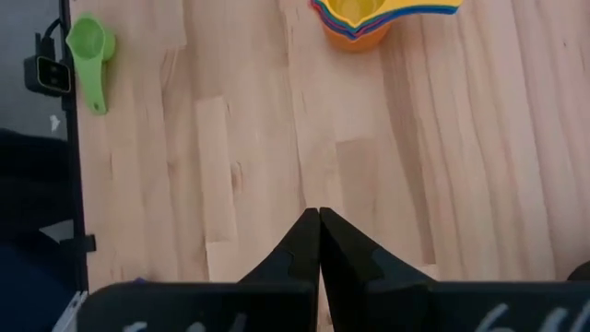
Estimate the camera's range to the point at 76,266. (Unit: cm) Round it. 43 cm
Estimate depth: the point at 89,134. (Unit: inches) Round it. 17 in
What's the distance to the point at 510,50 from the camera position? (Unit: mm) 322 mm
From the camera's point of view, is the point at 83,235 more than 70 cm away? no
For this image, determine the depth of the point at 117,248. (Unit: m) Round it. 0.42 m
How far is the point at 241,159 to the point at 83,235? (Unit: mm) 268 mm
